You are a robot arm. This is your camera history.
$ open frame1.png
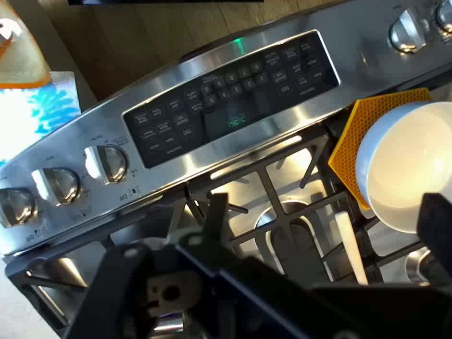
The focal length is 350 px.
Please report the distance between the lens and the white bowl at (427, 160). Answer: 0.513 m
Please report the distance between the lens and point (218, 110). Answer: 0.483 m
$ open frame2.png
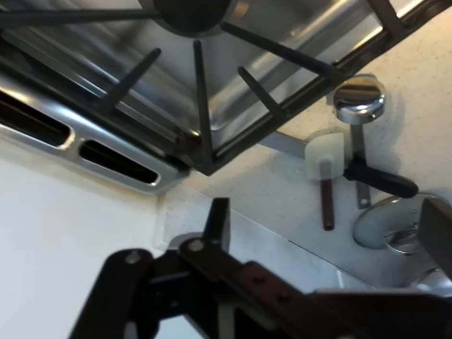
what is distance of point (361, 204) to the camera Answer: 0.555 m
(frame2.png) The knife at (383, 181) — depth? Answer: 0.494 m
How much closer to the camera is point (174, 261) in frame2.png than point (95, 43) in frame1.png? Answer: 1.130 m
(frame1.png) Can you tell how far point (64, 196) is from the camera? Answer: 0.499 m
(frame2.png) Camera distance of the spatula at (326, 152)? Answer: 0.449 m
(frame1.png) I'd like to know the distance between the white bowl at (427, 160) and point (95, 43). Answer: 1.124 m
